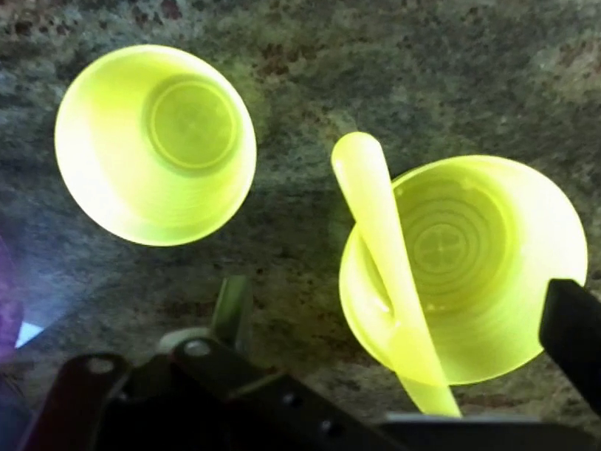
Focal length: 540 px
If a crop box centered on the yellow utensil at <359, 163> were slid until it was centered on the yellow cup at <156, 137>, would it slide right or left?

left

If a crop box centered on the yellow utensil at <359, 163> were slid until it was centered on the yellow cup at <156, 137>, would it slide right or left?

left

